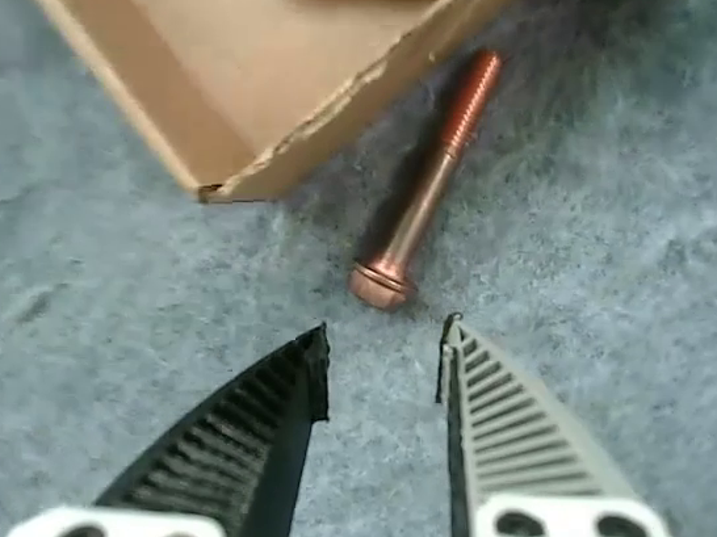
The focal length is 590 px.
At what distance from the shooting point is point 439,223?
6.54 inches

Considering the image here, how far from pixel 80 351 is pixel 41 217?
45 mm

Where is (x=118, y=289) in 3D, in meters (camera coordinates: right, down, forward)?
(-0.075, 0.007, 0.186)

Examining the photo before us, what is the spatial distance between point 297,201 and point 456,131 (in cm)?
5.0

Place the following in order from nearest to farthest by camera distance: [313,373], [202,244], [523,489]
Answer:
[523,489], [313,373], [202,244]

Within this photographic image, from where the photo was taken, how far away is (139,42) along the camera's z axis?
155 mm

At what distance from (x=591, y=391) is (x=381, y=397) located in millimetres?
58

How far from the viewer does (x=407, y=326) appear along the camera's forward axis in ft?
0.558

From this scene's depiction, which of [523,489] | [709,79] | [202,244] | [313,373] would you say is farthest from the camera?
[202,244]

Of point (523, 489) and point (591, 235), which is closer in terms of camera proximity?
point (523, 489)

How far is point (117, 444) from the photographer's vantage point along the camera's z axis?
19.1 centimetres

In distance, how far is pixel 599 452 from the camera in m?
0.093

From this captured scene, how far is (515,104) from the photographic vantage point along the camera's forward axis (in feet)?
0.525

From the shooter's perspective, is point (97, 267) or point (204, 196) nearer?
point (204, 196)

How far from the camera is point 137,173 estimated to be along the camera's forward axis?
0.600 feet

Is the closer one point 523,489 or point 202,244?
point 523,489

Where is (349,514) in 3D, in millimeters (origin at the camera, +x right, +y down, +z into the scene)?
(-3, 73, 178)

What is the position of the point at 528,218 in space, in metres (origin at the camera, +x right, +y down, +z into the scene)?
(0.046, -0.014, 0.161)

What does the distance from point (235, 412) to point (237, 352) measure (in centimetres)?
7.9

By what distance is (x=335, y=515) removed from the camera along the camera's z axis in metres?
0.179

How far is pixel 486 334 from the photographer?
16.6cm

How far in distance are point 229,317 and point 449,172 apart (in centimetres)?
7.9

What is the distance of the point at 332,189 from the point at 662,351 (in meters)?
0.099
